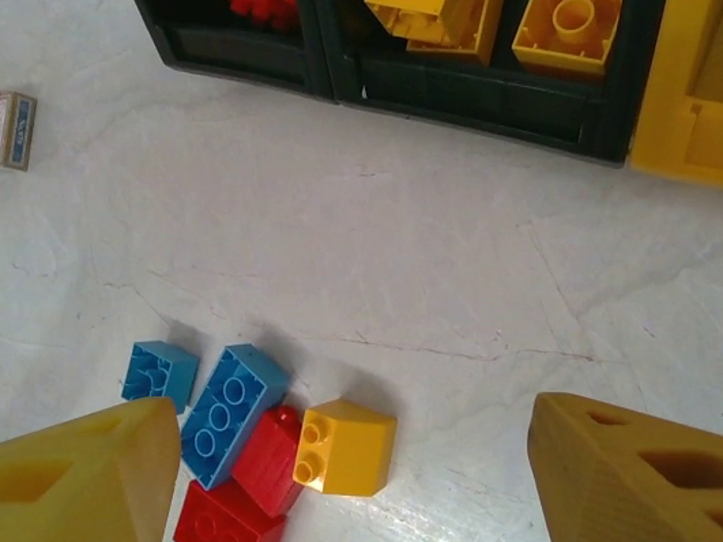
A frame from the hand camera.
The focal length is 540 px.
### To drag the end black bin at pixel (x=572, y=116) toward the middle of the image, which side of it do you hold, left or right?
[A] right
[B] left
B

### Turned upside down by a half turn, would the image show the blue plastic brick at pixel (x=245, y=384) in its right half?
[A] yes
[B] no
A

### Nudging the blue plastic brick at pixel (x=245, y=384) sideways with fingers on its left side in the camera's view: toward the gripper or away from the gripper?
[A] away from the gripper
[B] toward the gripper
B

